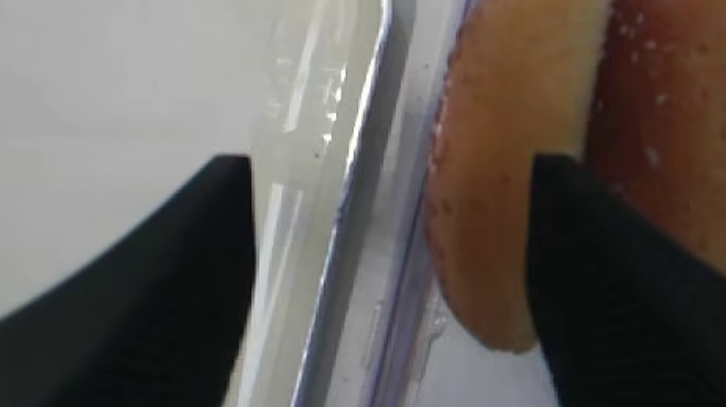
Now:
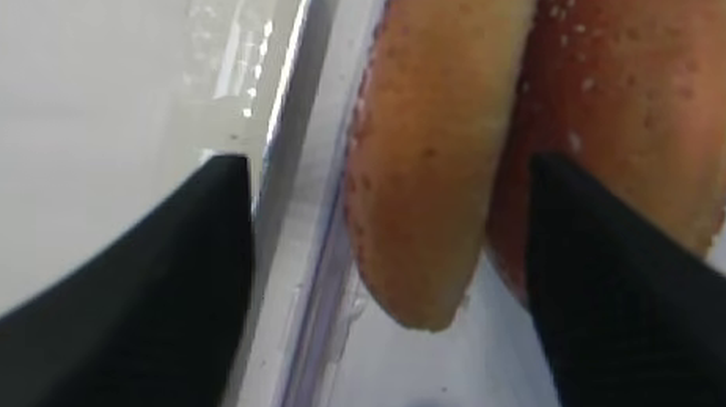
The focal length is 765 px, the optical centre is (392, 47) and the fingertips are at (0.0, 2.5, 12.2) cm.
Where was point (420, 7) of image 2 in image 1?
[491, 37]
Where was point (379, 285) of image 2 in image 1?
[461, 306]
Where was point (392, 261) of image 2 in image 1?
[473, 283]
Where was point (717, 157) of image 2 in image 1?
out of view
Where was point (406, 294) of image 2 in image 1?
[488, 316]
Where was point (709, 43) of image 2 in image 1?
out of view
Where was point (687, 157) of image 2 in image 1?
out of view
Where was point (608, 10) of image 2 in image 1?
[678, 25]
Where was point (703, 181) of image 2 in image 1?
out of view
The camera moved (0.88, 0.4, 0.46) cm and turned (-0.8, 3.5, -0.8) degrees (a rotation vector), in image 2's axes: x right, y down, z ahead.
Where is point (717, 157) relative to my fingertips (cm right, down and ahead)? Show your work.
Match in image 1: out of view, so can't triangulate
Depth: about 13.9 cm
Right of the camera = (x - centre x) * depth / focal length = (717 - 392) * 13.9 / 765 = 5.9 cm
Down from the camera = (y - centre y) * depth / focal length = (157 - 47) * 13.9 / 765 = 2.0 cm
From the fingertips = (right, down, depth) - fingertips = (5.9, 2.0, 13.9) - (0.0, 2.5, 12.2) = (5.9, -0.5, 1.7) cm
Between the fingers? no
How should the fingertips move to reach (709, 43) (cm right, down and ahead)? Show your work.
Match in image 1: out of view, so can't triangulate
Depth: about 14.3 cm
Right of the camera = (x - centre x) * depth / focal length = (709 - 392) * 14.3 / 765 = 5.9 cm
Down from the camera = (y - centre y) * depth / focal length = (43 - 47) * 14.3 / 765 = -0.1 cm
From the fingertips = (right, down, depth) - fingertips = (5.9, -0.1, 14.3) - (0.0, 2.5, 12.2) = (5.9, -2.6, 2.1) cm
Between the fingers? no
